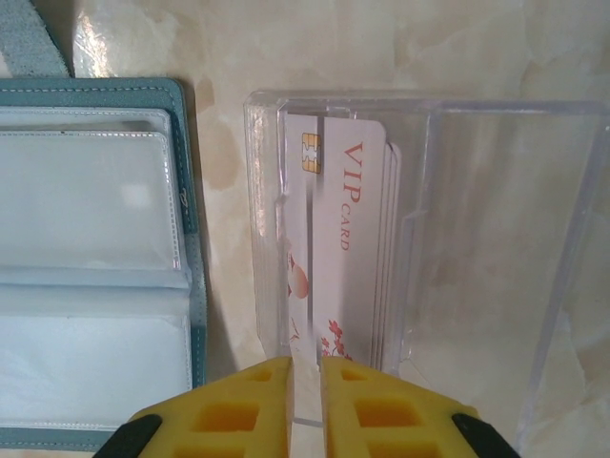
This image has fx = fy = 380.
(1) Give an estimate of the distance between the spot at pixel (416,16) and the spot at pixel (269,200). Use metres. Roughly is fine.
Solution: 0.08 m.
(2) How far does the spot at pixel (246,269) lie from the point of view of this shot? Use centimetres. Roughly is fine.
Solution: 16 cm.
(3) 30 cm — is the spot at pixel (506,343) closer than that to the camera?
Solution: Yes.
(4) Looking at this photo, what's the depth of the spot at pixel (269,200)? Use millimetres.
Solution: 147 mm.
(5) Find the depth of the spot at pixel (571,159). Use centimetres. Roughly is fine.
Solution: 13 cm.
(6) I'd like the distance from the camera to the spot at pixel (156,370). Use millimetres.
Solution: 157 mm.
